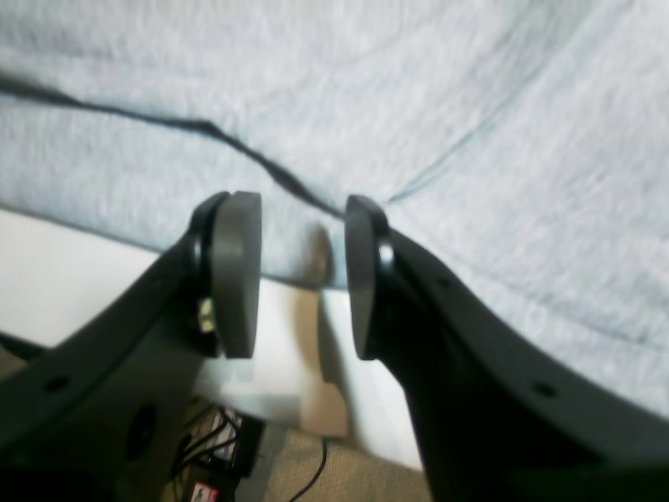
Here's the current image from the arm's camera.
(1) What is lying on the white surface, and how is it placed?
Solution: A light grey-blue cloth is lying on top of the white surface.
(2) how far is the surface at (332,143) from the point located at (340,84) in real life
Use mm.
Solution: 25 mm
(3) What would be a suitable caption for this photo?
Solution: A black gripper reaches towards a piece of pale cloth on a white surface.
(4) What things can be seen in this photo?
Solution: A light grey-blue cloth, a white surface, two black gripper fingers, and some dark cables on a brown floor.
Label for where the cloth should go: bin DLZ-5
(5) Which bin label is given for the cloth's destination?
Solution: DLZ-5
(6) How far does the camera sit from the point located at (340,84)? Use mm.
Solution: 149 mm
